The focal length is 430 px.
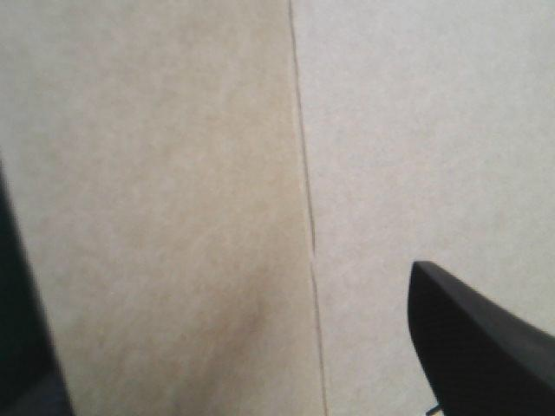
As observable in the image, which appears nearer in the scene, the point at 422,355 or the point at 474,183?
the point at 422,355

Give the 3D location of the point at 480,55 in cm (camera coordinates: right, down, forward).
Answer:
(9.4, -6.0, 19.7)

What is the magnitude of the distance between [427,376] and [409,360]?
117 mm

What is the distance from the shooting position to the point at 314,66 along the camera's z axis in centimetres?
15.7

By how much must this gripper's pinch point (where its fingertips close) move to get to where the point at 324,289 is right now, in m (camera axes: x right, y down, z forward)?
(0.019, 0.012, 0.060)

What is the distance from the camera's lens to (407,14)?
17.3 centimetres

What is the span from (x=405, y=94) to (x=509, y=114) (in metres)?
0.07

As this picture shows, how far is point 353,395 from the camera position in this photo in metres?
0.20

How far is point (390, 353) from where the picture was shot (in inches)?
8.20

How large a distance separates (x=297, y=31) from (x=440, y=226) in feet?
0.39

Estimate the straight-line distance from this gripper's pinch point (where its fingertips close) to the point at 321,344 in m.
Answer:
0.08

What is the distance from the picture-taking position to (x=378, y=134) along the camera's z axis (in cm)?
17.7

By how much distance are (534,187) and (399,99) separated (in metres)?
0.12

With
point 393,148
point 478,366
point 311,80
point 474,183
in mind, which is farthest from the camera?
point 474,183

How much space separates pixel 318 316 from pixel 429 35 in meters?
0.13

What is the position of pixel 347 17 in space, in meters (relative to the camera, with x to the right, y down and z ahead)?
(0.027, -0.063, 0.159)

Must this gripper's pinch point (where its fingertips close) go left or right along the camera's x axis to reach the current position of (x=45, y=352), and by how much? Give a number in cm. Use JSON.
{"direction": "left", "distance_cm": 4.4}

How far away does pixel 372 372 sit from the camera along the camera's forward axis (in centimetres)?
20.4

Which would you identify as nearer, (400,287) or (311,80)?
(311,80)

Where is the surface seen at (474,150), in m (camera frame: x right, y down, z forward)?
(0.096, -0.017, 0.208)

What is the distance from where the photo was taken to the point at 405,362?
0.21 meters

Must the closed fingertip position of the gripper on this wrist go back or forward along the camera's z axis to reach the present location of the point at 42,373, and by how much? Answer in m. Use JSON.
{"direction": "back", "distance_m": 0.047}

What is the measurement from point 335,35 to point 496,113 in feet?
0.34

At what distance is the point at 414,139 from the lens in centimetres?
18.8

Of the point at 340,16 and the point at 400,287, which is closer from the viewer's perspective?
the point at 340,16

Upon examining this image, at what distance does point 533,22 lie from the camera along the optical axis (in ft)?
0.69

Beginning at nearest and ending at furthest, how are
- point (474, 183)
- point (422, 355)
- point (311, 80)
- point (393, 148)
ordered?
point (422, 355), point (311, 80), point (393, 148), point (474, 183)
